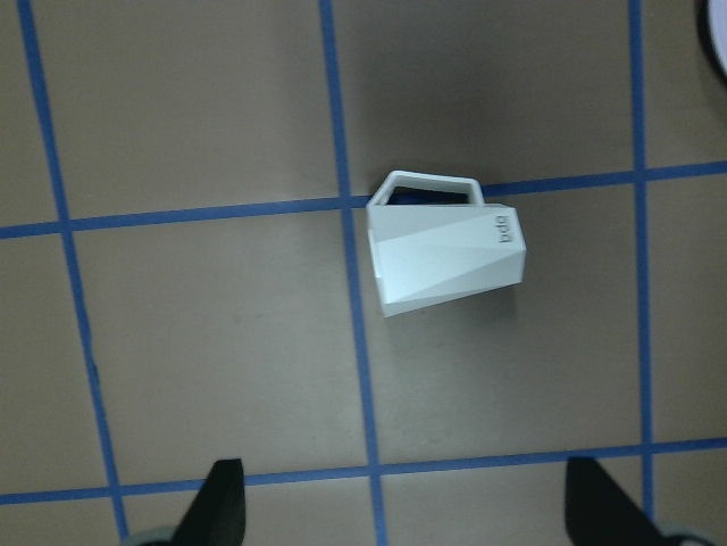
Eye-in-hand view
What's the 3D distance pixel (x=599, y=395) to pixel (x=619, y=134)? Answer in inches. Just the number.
8.8
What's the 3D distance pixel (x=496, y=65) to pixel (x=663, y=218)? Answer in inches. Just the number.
7.4
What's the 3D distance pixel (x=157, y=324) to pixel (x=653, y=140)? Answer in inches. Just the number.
17.5
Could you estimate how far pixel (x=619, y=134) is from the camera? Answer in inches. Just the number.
16.9
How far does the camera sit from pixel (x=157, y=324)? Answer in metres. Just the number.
0.457
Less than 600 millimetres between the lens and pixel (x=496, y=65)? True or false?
true
